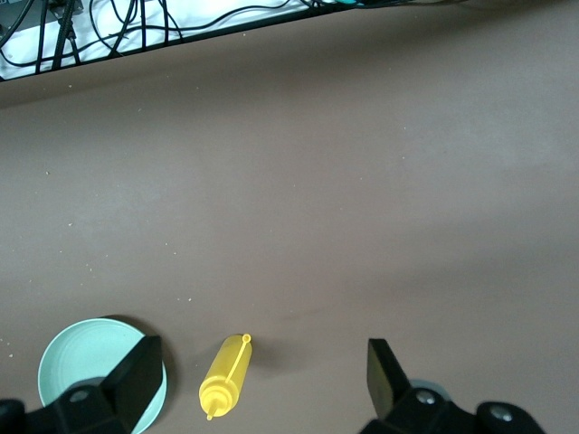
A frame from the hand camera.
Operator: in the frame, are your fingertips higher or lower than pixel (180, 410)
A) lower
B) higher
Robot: B) higher
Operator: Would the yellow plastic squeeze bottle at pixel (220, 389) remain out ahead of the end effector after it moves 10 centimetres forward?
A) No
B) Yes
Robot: B) Yes
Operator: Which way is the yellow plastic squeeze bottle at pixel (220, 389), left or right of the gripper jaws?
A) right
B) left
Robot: B) left
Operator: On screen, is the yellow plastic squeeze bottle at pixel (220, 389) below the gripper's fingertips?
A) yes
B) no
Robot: A) yes
